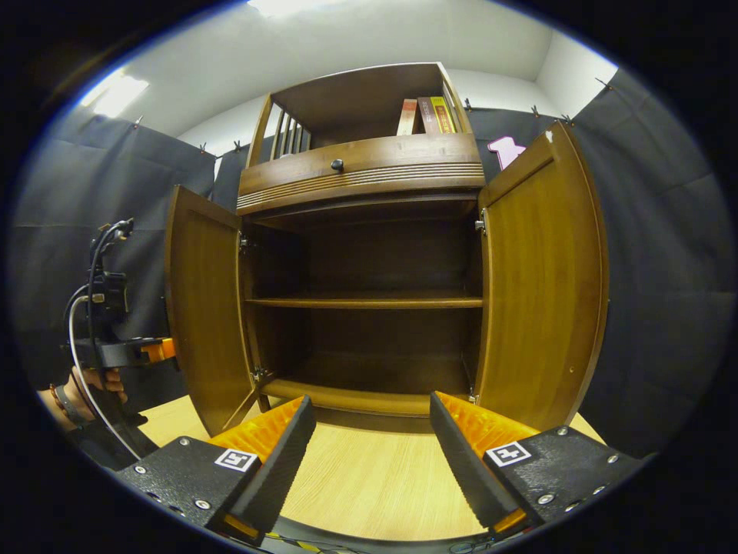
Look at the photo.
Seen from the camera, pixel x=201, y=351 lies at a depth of 34.0 centimeters.
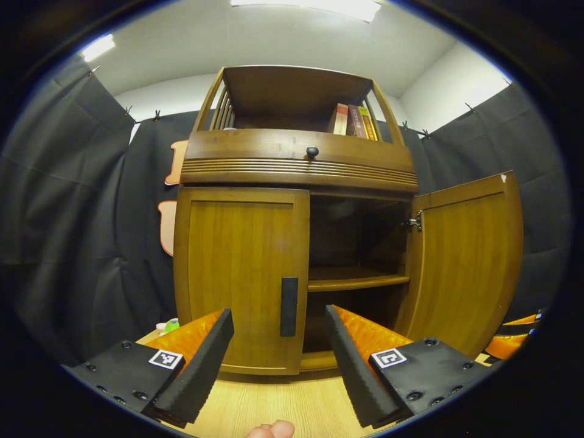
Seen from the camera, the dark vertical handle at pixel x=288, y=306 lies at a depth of 33.0 centimeters.
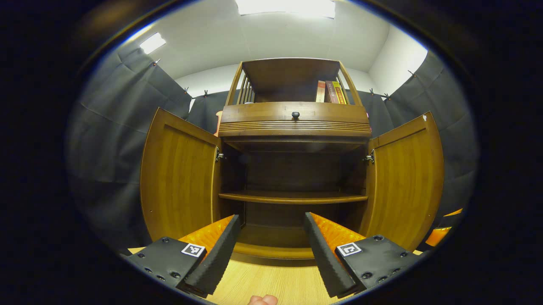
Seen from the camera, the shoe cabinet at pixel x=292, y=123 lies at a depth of 45.1 centimeters.
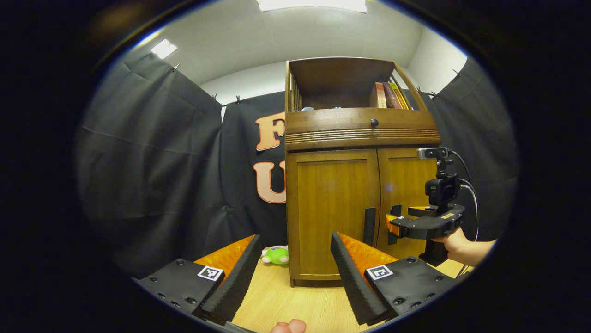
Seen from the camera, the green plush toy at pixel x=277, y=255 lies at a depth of 60.9 centimeters.
